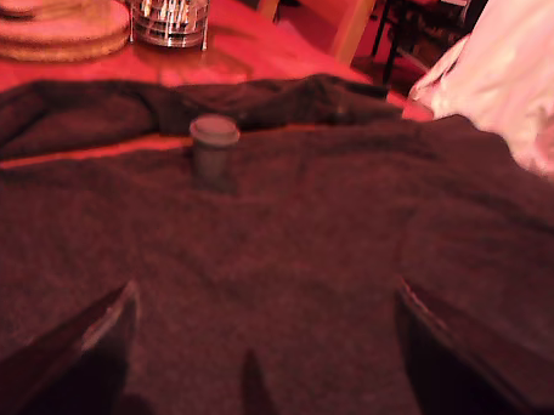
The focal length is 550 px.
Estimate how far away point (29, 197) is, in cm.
35.1
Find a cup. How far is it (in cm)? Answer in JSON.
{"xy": [214, 131], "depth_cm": 37.9}
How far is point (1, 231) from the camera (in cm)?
32.1
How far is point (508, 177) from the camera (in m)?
0.443
